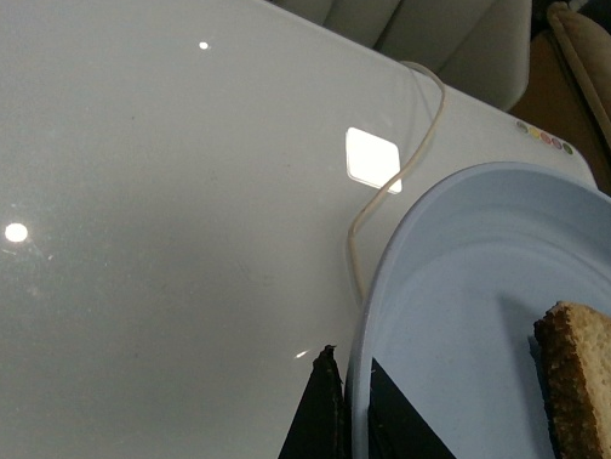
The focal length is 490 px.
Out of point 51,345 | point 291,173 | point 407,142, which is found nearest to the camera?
point 51,345

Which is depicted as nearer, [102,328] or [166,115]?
[102,328]

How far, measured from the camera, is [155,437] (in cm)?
31.5

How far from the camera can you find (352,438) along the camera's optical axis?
0.080 metres

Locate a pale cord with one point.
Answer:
[382, 193]

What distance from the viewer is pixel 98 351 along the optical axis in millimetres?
323

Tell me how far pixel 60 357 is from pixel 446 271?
27.0 cm

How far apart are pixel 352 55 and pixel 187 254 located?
16.09 inches

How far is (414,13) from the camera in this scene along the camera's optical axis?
32.75 inches

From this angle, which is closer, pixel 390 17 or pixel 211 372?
pixel 211 372

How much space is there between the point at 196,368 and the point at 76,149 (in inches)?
8.05

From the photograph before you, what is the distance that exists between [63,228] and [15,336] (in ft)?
0.286

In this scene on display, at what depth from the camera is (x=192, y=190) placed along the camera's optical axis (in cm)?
43.1

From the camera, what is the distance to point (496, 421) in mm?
129

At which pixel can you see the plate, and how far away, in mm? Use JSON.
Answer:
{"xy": [469, 279], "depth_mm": 151}

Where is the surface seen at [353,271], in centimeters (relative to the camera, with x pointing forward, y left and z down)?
(47.4, -4.6, 4.1)

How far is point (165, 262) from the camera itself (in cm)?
38.1

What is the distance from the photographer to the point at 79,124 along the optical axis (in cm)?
40.7

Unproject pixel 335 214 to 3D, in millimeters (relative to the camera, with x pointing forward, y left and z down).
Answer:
(502, -30, -15)
